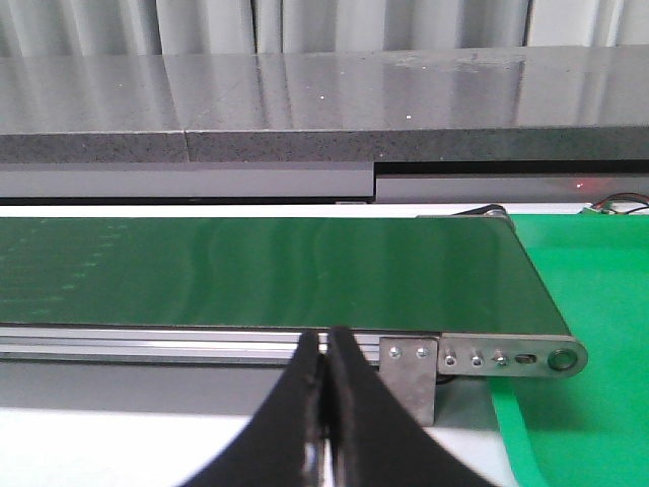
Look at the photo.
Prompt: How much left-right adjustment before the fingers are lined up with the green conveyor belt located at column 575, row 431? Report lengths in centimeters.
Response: 15.3 centimeters right.

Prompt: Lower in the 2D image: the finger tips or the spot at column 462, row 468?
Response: The spot at column 462, row 468.

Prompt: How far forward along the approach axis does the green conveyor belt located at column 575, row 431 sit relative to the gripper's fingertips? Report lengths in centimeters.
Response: 15.1 centimeters.

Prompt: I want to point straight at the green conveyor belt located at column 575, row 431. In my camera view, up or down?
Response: Down.

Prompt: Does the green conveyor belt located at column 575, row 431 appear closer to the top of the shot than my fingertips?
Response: No.

